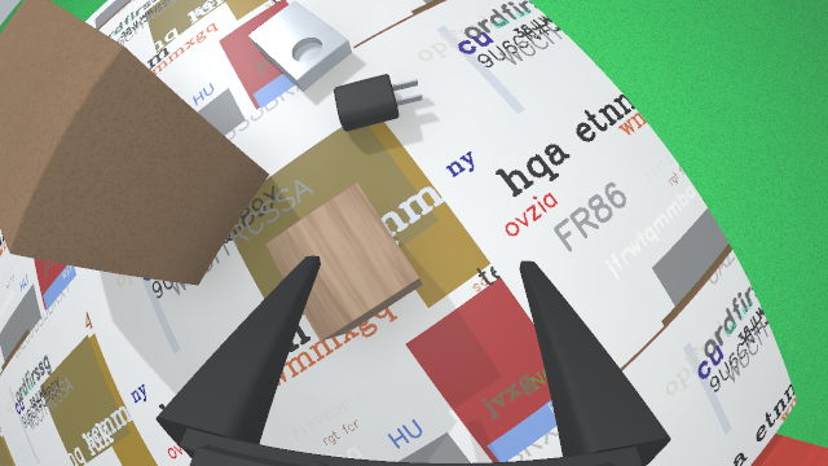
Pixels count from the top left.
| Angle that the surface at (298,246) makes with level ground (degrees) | 0 |
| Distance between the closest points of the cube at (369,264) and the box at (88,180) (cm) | 5.7 |
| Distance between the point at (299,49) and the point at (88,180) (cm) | 19.5 |
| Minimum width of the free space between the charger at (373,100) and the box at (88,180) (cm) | 6.1 |
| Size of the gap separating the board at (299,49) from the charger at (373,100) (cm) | 2.8 |
